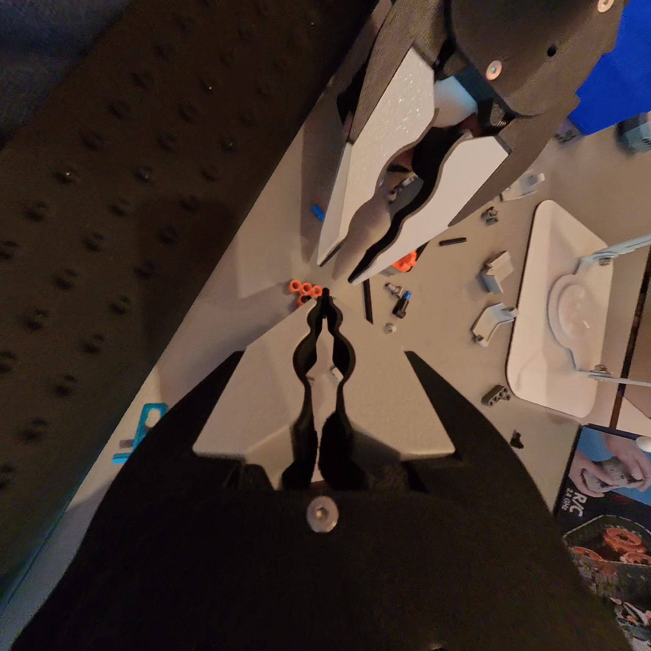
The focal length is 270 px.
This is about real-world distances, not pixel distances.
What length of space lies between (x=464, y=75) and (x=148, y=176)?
15.8cm

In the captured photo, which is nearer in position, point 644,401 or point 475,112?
point 475,112

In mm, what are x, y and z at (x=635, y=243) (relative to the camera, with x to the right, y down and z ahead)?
(322, -85, 284)

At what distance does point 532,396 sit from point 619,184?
0.343 m

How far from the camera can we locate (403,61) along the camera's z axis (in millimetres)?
114

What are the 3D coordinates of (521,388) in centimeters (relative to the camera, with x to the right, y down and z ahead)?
(20.3, 6.5, 28.3)

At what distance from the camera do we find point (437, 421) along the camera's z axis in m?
0.071

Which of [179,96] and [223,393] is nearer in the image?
[223,393]

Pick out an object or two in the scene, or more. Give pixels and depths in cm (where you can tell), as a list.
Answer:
- white tray (563, 310): 30.1 cm
- connector (304, 290): 19.4 cm
- small black pin (324, 294)

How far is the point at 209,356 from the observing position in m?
0.170

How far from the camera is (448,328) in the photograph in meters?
0.250

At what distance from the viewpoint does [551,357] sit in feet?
0.997

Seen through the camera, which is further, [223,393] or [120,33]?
[120,33]

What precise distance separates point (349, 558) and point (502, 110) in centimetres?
17.6

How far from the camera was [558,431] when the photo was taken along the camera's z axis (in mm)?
312

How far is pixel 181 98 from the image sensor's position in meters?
0.147

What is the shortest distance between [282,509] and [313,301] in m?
0.087

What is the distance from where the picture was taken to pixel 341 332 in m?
0.105
